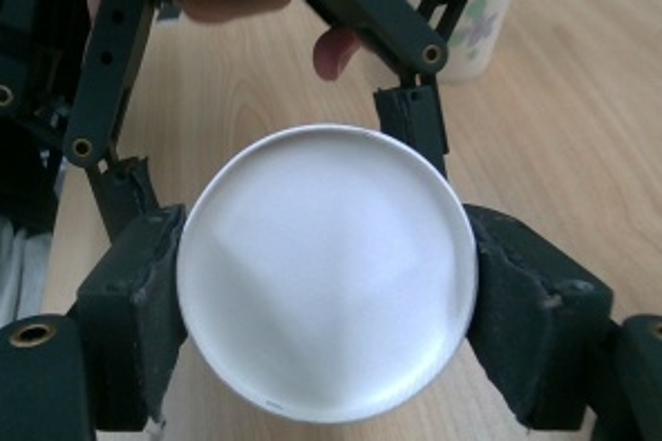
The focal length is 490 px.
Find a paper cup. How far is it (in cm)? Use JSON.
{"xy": [325, 263], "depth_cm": 8.8}
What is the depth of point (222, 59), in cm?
37.5
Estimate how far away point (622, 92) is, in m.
0.287
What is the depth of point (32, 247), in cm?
32.0
